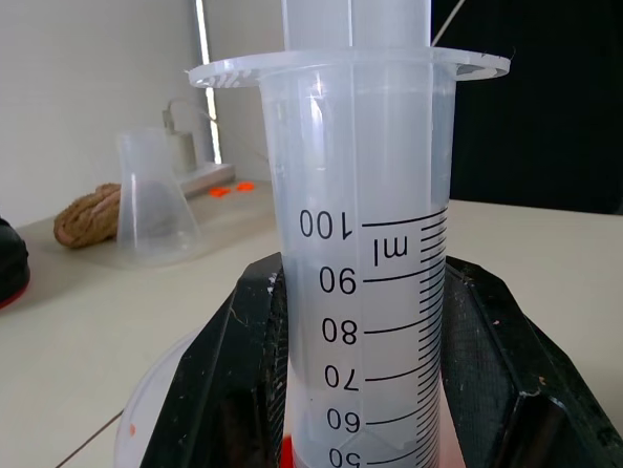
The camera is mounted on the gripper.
What distance is the spot at (x=199, y=78) from the camera at?

3.1 inches

For this photo, is the spot at (x=209, y=22) or the spot at (x=516, y=343) closer to the camera?

The spot at (x=516, y=343)

Quick one: depth of the spot at (x=308, y=374)?

3.3 inches

In this image, which is closer: the spot at (x=131, y=134) or the spot at (x=280, y=373)?

The spot at (x=280, y=373)

Determine the distance from the spot at (x=437, y=378) to the spot at (x=199, y=78).

3.1 inches

The spot at (x=437, y=378) closer than 7 inches to the lens? Yes or no?

Yes

